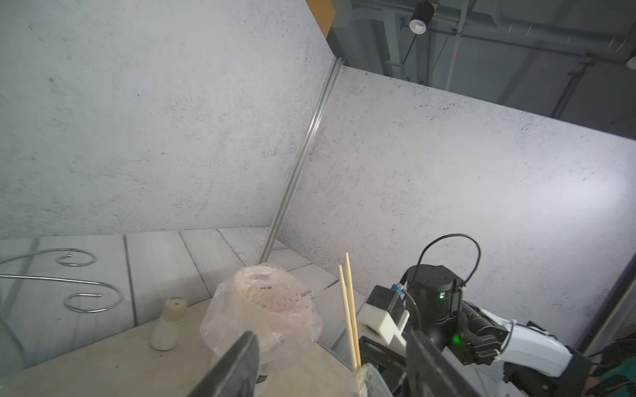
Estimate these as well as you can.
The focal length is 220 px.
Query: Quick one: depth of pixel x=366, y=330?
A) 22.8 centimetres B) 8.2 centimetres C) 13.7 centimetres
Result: A
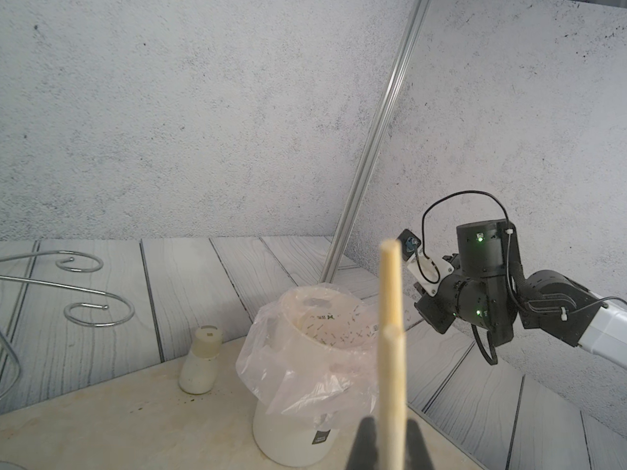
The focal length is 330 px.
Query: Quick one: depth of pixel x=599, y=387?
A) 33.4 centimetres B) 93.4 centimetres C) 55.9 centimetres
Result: C
